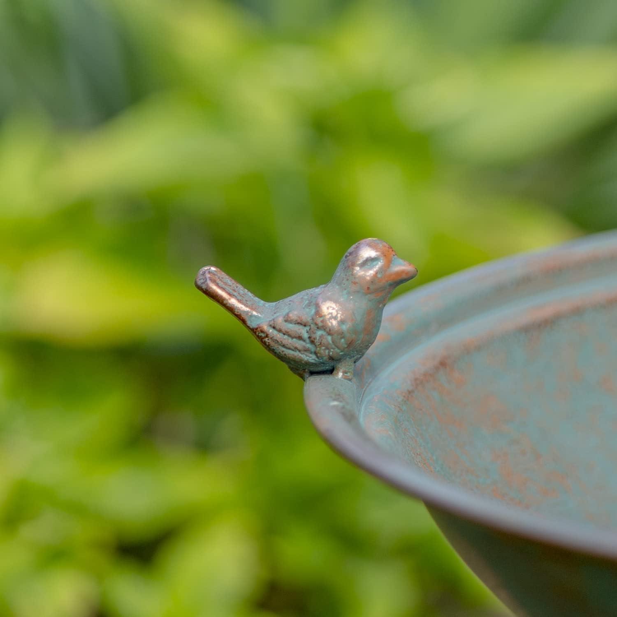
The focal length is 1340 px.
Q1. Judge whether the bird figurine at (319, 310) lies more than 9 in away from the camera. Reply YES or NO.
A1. YES

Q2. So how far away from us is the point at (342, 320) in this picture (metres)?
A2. 0.430 m

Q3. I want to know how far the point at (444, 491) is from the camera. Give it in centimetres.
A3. 34.6 cm

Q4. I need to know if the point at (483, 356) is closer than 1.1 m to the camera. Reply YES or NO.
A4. YES

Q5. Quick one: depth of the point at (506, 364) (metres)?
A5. 0.454 m

